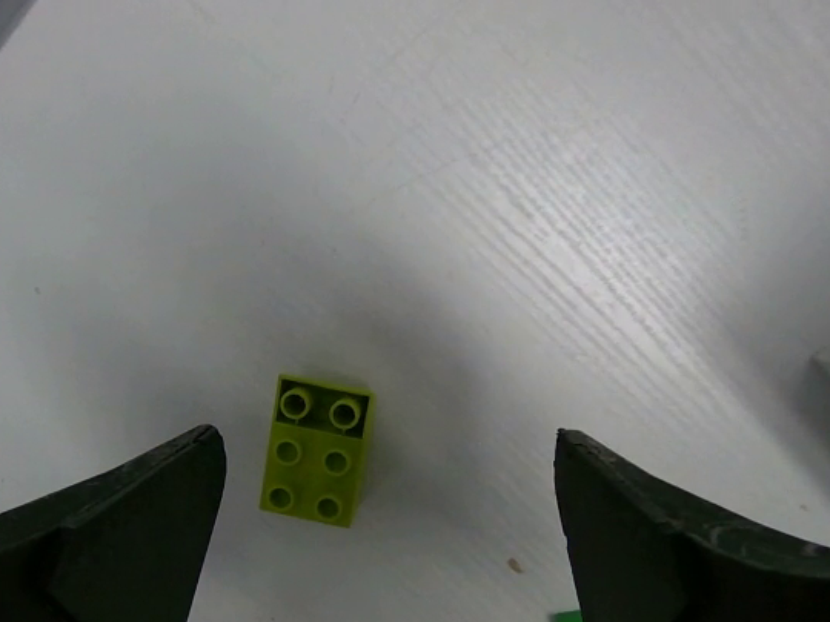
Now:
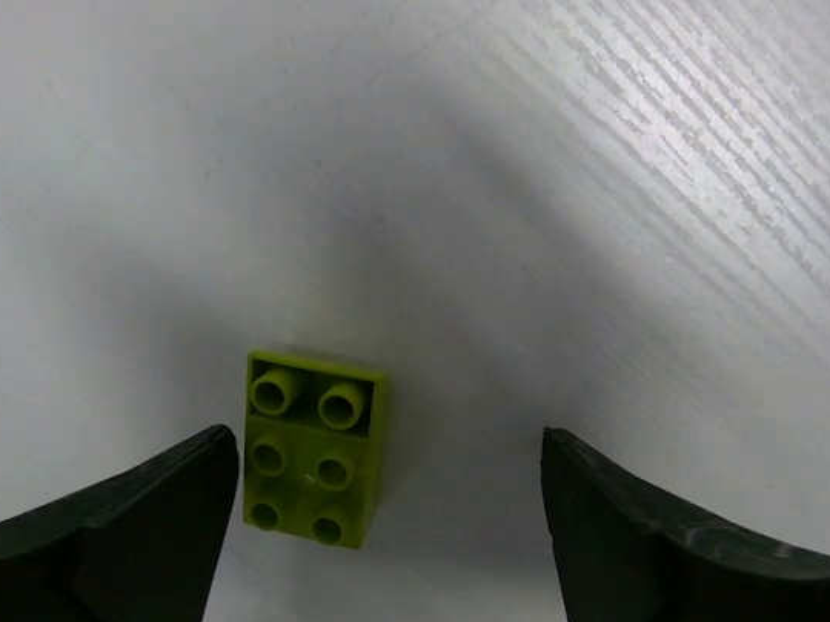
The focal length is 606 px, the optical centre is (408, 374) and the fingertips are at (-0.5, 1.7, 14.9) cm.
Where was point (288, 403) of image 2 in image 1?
[307, 410]
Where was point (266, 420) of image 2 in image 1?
[286, 424]
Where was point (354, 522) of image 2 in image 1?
[348, 504]
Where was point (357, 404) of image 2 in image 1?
[357, 411]
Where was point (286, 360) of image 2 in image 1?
[305, 380]
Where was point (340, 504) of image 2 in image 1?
[339, 487]
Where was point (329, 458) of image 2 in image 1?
[334, 451]
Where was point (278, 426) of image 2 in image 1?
[295, 428]
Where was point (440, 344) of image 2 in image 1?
[412, 376]
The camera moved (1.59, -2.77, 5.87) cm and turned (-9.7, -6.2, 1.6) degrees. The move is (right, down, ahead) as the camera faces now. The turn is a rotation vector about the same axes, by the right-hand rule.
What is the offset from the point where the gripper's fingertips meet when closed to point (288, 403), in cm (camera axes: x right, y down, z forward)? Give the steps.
In image 1: (307, 410)
Lens distortion: small
With the camera's turn undone = (307, 410) rotated by (9.7, 6.2, -1.6) degrees = (373, 309)
Shift in y = 309 - 403 = -94 px
Pixels from centre = 309 - 374 = -65 px
Depth = (focal length * move down - pixels from centre * move ahead) / shift = (606 * (-2.77) - (-65) * 5.87) / (-94) = (-1678.62 - (-381.55)) / (-94) = -1297.07 / (-94) = 13.8 cm
Right of the camera = (x - centre x) * depth / focal length = (288 - 408) * 13.8 / 606 = -2.7 cm
Down from the camera = (y - centre y) * depth / focal length = (403 - 374) * 13.8 / 606 = 0.7 cm
From the fingertips = (right, down, depth) - fingertips = (-2.7, 0.7, 13.8) - (-0.5, 1.7, 14.9) = (-2.2, -1.0, -1.1) cm
Between the fingers? maybe
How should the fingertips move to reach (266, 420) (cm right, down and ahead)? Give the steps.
In image 1: (286, 424)
Lens distortion: small
With the camera's turn undone = (286, 424) rotated by (9.7, 6.2, -1.6) degrees = (353, 324)
Shift in y = 324 - 420 = -96 px
Pixels from centre = 324 - 374 = -50 px
Depth = (focal length * move down - pixels from centre * move ahead) / shift = (606 * (-2.77) - (-50) * 5.87) / (-96) = (-1678.62 - (-293.5)) / (-96) = -1385.12 / (-96) = 14.4 cm
Right of the camera = (x - centre x) * depth / focal length = (266 - 408) * 14.4 / 606 = -3.4 cm
Down from the camera = (y - centre y) * depth / focal length = (420 - 374) * 14.4 / 606 = 1.1 cm
From the fingertips = (right, down, depth) - fingertips = (-3.4, 1.1, 14.4) - (-0.5, 1.7, 14.9) = (-2.9, -0.6, -0.5) cm
Between the fingers? maybe
